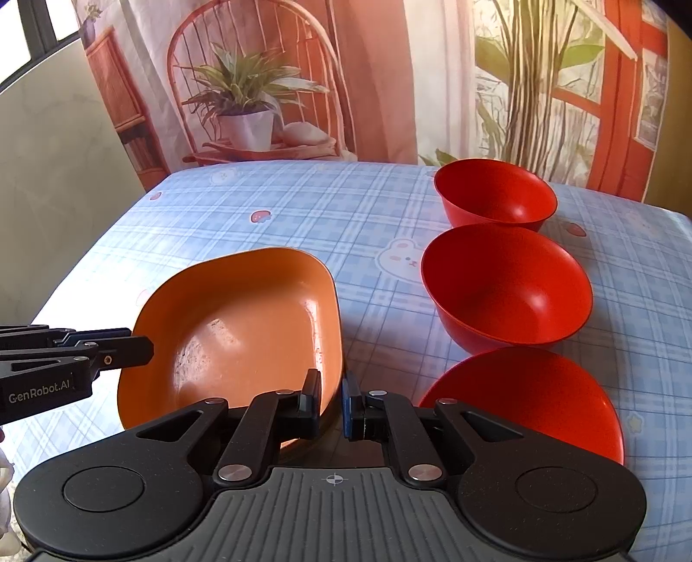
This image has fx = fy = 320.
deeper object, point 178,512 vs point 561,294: point 561,294
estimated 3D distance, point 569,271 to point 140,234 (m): 0.518
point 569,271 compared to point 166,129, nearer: point 569,271
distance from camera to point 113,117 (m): 0.679
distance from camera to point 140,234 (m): 0.417
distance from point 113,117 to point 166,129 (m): 0.246
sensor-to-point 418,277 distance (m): 0.268
